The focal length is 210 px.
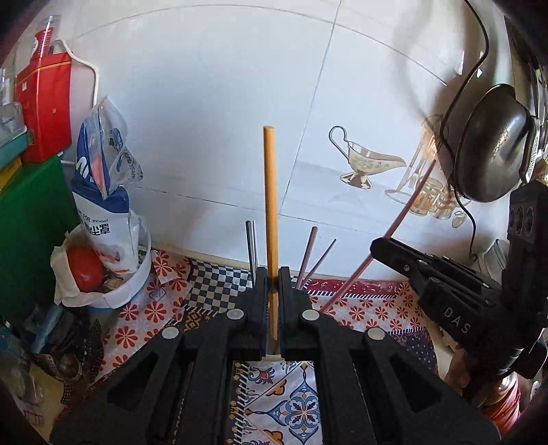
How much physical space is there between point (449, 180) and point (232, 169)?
0.375 m

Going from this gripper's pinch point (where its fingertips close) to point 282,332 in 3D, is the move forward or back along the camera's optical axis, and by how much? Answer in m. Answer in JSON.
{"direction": "back", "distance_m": 0.058}

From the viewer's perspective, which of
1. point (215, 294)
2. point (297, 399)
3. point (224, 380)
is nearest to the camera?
point (224, 380)

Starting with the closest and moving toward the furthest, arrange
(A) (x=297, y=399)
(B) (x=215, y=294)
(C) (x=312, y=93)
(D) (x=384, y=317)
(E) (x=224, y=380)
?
(E) (x=224, y=380), (C) (x=312, y=93), (A) (x=297, y=399), (B) (x=215, y=294), (D) (x=384, y=317)

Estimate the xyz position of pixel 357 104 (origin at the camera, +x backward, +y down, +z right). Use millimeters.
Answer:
(-226, -148, 107)

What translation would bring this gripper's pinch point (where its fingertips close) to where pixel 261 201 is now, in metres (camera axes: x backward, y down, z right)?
(-0.192, -0.064, -0.019)

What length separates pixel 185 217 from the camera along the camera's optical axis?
34.7cm

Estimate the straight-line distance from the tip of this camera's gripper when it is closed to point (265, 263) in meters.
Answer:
0.282

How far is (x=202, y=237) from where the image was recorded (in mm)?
373

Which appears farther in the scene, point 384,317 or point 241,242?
point 384,317

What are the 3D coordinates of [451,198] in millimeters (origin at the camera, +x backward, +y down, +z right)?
(-297, -42, 341)

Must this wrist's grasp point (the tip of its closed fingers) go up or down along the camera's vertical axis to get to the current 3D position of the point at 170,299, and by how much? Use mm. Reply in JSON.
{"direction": "down", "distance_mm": 106}

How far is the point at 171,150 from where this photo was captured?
27.1 cm

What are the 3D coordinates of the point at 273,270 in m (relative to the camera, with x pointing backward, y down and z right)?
(-0.122, 0.030, 0.000)

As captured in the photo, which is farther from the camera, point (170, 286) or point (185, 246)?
point (185, 246)

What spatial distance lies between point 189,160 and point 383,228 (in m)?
0.344

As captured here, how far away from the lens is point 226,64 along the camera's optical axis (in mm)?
201

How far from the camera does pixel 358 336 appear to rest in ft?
0.224

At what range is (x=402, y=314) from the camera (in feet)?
1.379

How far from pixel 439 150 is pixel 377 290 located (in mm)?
340

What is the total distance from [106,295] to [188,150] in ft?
0.805

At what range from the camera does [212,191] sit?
0.315 meters

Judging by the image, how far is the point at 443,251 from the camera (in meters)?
0.382

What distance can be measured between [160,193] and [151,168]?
0.159ft

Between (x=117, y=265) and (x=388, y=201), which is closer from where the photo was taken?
(x=117, y=265)

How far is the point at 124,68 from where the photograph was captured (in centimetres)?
18.4

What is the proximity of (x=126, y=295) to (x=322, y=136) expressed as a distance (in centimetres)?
36.1
